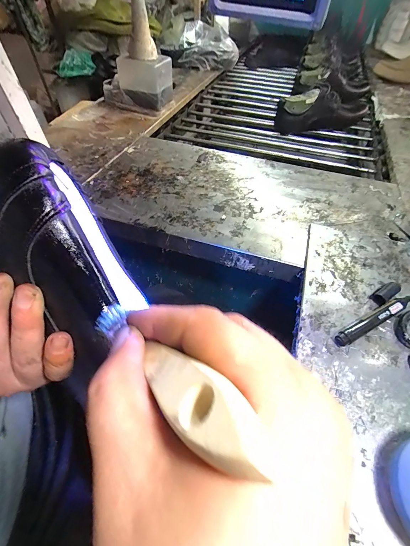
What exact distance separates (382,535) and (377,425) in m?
0.079

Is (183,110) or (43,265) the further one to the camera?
(183,110)

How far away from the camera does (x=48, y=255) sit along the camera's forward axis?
173 millimetres

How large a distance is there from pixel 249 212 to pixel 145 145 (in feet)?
1.096

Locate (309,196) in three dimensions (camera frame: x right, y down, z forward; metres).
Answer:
(0.200, -0.146, 0.489)

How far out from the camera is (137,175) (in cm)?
52.4

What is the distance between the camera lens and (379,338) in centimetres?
30.0

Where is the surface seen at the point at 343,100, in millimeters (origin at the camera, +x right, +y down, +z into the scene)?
(433, -537, 800)

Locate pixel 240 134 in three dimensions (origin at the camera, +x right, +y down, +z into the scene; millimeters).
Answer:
(113, -443, 821)

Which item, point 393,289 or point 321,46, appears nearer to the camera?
point 393,289

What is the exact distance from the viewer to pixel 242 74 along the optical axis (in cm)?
112.4

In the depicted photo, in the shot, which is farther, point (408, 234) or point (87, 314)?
point (408, 234)

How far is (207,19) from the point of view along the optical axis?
1.693 metres

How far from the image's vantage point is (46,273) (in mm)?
175

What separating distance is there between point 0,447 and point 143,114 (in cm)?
76.5

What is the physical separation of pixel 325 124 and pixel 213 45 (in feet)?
2.255

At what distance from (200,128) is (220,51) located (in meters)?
0.506

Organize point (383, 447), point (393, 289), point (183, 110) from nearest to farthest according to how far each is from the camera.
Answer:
point (383, 447), point (393, 289), point (183, 110)

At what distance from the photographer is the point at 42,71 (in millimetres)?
1986

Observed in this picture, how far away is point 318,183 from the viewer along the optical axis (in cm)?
52.0

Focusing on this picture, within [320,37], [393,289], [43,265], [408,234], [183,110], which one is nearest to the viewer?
[43,265]

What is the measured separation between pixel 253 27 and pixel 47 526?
232.3 centimetres

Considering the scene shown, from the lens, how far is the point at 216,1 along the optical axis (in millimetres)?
256
